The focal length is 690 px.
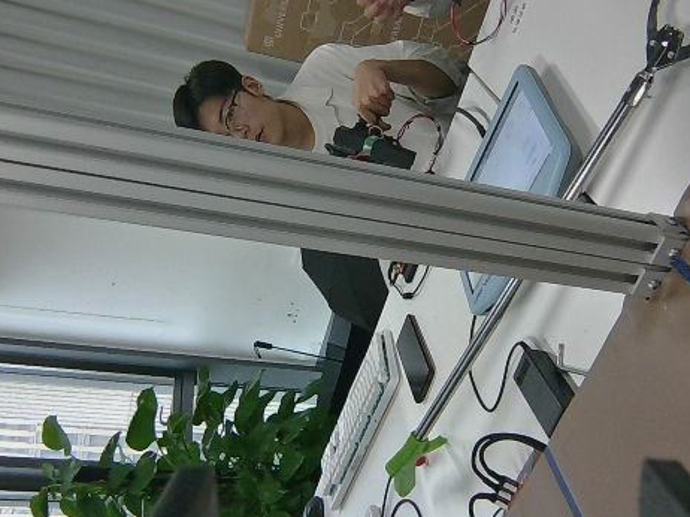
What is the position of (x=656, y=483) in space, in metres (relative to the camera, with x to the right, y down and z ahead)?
(0.061, 0.044, 0.135)

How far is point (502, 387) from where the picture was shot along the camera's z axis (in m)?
0.91

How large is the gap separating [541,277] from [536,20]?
57.4 centimetres

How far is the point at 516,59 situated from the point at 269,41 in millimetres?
1925

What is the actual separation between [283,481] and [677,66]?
2563 millimetres

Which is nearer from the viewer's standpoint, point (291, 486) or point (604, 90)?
point (604, 90)

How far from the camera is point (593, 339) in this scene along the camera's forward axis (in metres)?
0.75

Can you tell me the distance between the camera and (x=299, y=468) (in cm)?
289.7

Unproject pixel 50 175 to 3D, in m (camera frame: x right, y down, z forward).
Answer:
(-0.176, -0.050, 0.419)

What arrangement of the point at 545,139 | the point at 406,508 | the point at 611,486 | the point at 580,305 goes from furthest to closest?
the point at 406,508
the point at 545,139
the point at 580,305
the point at 611,486

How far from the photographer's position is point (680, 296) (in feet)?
1.75

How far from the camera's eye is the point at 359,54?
154.4 cm

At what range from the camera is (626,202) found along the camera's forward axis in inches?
28.53

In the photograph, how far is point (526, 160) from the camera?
0.88 metres

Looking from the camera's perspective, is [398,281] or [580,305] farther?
[398,281]

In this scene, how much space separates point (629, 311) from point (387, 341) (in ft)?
2.54

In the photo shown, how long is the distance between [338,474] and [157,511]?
4.619 ft

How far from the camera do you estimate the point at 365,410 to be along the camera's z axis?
1.34 meters

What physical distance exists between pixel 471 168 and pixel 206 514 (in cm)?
93.6

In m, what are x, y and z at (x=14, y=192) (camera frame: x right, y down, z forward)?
(-0.198, -0.040, 0.422)

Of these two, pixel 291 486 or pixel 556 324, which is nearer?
pixel 556 324

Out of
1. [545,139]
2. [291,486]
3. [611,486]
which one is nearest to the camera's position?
[611,486]

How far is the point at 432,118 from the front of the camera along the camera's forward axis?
130.5cm
